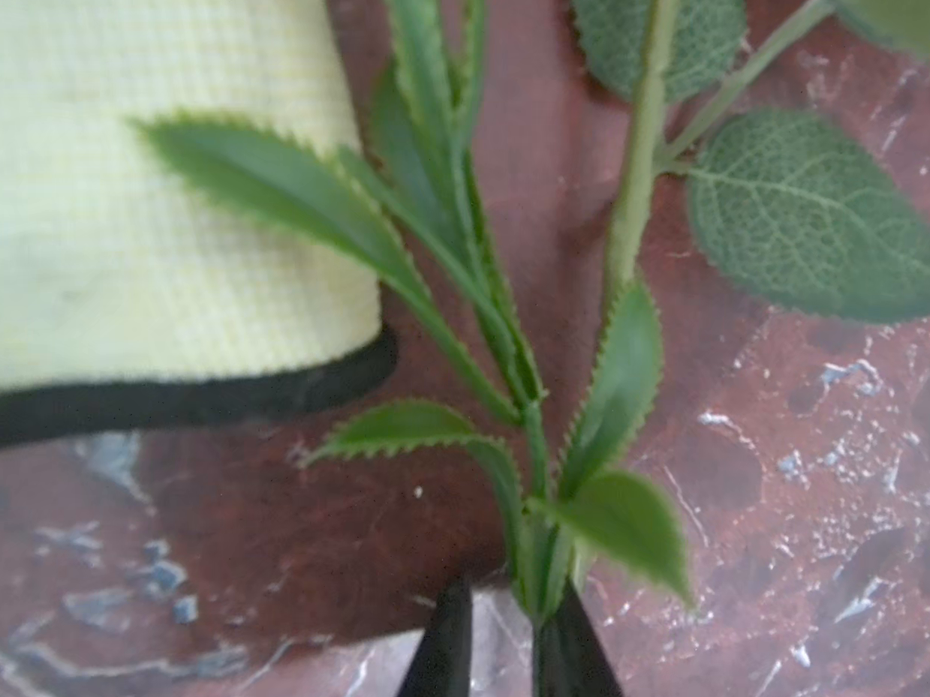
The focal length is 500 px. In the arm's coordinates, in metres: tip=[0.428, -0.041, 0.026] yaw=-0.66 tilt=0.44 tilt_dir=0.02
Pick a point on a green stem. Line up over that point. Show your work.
Green stem: at (816, 9)
Spot straight below the gripper: (499, 577)
Gap right in the picture ≈ 0.062 m
Gap up in the picture ≈ 0.101 m
Picture right, in the arm's axes = (cos(yaw), sin(yaw)) = (cos(-0.66), sin(-0.66)) = (0.790, -0.613)
Picture up, in the arm's axes = (-sin(yaw), cos(yaw)) = (0.613, 0.790)
Move = gap right * picture right + gap up * picture up = 0.062 * (0.790, -0.613) + 0.101 * (0.613, 0.790) = (0.111, 0.042) m
Goal = tip + move = (0.428, -0.041) + (0.111, 0.042) = (0.539, 0.001) m
Distance to move = sqrt(0.111^2 + 0.042^2) = 0.119 m
Lined up before the move (within 0.02 m)? 0.119 >= 0.02, so no
